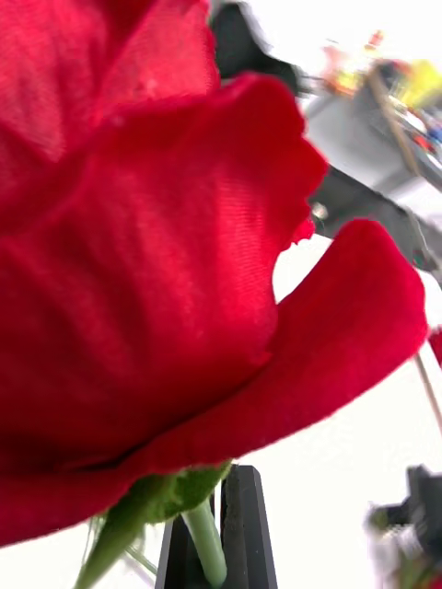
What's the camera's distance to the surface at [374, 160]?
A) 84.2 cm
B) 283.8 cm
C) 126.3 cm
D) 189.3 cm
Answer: B
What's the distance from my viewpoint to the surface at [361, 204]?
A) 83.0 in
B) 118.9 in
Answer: B
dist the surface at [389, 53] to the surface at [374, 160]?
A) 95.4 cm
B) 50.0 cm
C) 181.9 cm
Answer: A
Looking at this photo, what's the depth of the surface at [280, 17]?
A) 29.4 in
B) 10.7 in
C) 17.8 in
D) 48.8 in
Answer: D
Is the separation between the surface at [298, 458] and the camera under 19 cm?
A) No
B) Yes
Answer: A
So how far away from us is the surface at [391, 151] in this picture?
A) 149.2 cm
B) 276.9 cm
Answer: B
